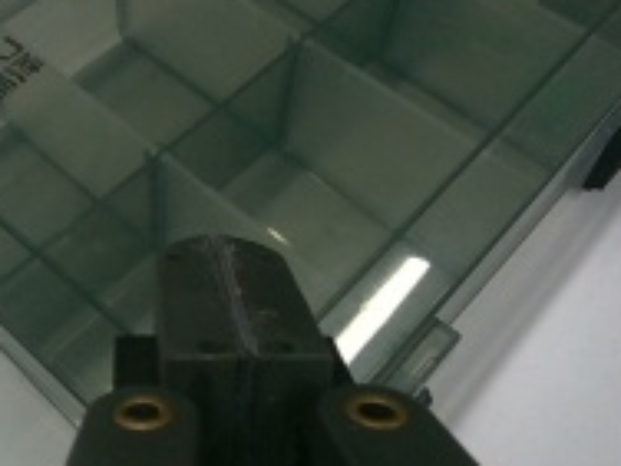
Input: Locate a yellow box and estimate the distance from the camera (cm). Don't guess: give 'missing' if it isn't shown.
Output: missing
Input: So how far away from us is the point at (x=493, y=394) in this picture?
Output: 18.1 centimetres
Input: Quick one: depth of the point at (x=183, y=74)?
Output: 21.4 centimetres
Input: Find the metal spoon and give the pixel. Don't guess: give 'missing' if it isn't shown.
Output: missing
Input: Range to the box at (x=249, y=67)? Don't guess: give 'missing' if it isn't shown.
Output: 19.5 centimetres
